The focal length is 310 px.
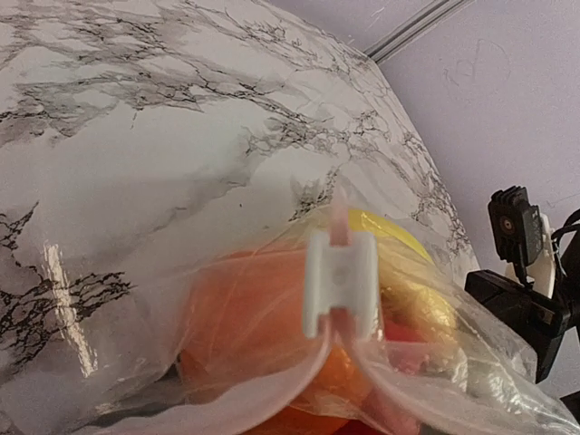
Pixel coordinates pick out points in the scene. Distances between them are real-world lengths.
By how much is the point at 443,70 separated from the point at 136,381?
67.9cm

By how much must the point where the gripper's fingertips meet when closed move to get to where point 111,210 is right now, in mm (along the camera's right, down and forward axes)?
(-84, -59, 28)

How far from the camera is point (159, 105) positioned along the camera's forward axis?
16.0cm

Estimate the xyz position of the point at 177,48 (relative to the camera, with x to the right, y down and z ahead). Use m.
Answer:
(-0.088, -0.130, 0.190)

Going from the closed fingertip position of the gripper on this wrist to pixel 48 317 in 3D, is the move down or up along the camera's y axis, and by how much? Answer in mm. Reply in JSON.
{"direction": "up", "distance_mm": 18}

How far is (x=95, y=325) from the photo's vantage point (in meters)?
0.10

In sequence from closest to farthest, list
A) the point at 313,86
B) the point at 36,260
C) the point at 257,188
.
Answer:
the point at 36,260
the point at 257,188
the point at 313,86

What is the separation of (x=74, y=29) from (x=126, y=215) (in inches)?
5.36

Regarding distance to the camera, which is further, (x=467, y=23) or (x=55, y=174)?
(x=467, y=23)

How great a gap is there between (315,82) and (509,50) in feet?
1.47

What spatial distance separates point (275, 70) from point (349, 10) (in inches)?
11.91

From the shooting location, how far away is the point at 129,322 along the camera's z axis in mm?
108

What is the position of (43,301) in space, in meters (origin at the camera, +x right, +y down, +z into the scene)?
(-0.096, 0.030, 0.086)

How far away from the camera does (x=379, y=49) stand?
0.58 m

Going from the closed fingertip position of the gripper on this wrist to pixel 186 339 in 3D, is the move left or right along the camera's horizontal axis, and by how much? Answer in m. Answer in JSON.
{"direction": "left", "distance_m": 0.049}

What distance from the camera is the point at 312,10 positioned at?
411 mm

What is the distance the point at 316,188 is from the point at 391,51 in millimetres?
529

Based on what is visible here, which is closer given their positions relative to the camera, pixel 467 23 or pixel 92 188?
pixel 92 188

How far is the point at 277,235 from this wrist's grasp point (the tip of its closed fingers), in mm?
101

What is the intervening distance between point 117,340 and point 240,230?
0.09 m

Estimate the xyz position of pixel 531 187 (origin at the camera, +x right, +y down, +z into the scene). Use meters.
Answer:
(0.443, -0.068, 0.455)

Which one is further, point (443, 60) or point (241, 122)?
point (443, 60)

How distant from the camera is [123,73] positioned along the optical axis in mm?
150

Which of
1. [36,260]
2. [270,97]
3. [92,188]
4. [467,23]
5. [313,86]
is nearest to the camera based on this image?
[36,260]

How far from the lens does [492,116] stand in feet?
1.58

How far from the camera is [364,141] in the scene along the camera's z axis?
0.34 m

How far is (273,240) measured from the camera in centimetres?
17.8
